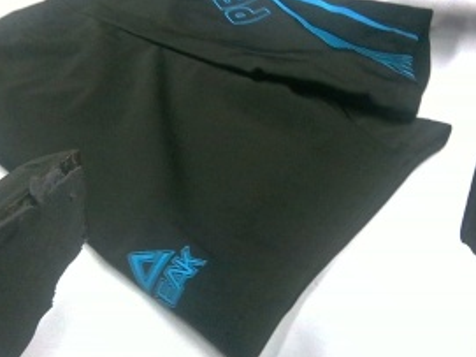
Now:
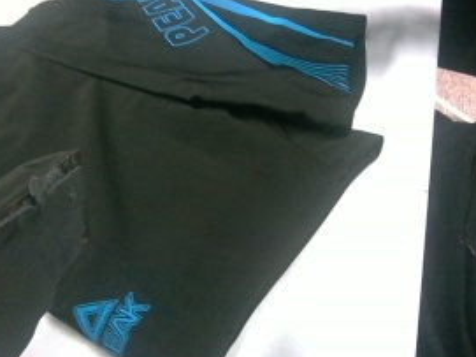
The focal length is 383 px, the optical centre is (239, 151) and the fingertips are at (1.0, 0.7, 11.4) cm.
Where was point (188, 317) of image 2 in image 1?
[244, 277]
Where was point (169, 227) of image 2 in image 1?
[226, 190]
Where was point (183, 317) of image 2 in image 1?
[239, 276]
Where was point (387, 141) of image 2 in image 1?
[454, 131]
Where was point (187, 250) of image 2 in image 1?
[244, 213]
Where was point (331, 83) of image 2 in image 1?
[396, 69]
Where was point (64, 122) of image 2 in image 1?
[125, 82]
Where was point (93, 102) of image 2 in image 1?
[154, 67]
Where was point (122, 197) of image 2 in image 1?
[179, 157]
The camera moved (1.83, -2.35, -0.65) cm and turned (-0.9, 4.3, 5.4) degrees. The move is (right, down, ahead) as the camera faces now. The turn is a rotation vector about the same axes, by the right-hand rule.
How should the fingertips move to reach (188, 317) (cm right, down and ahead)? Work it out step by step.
Same point in image 1: (244, 277)
Lens distortion: small
Corrected for the turn = (244, 277) rotated by (0.9, -4.3, -5.4) degrees = (227, 271)
Disparity in y = 271 - 317 = -46 px
Pixels from centre = 271 - 151 = 120 px
Depth = (focal length * move down - pixels from centre * move ahead) / disparity = (383 * (-2.35) - 120 * (-0.65)) / (-46) = (-900.05 - (-78)) / (-46) = -822.05 / (-46) = 17.9 cm
Right of the camera = (x - centre x) * depth / focal length = (188 - 239) * 17.9 / 383 = -2.4 cm
Down from the camera = (y - centre y) * depth / focal length = (317 - 151) * 17.9 / 383 = 7.8 cm
Offset = (right, down, depth) - fingertips = (-2.4, 7.8, 17.9) - (1.0, 0.7, 11.4) = (-3.4, 7.1, 6.5) cm
Between the fingers? no
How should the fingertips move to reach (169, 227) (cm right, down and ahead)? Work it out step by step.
Same point in image 1: (226, 190)
Lens distortion: small
Corrected for the turn = (226, 190) rotated by (0.9, -4.3, -5.4) degrees = (201, 187)
Disparity in y = 187 - 227 = -40 px
Pixels from centre = 187 - 151 = 36 px
Depth = (focal length * move down - pixels from centre * move ahead) / disparity = (383 * (-2.35) - 36 * (-0.65)) / (-40) = (-900.05 - (-23.4)) / (-40) = -876.65 / (-40) = 21.9 cm
Right of the camera = (x - centre x) * depth / focal length = (169 - 239) * 21.9 / 383 = -4.0 cm
Down from the camera = (y - centre y) * depth / focal length = (227 - 151) * 21.9 / 383 = 4.3 cm
Offset = (right, down, depth) - fingertips = (-4.0, 4.3, 21.9) - (1.0, 0.7, 11.4) = (-5.0, 3.6, 10.5) cm
Between the fingers? no
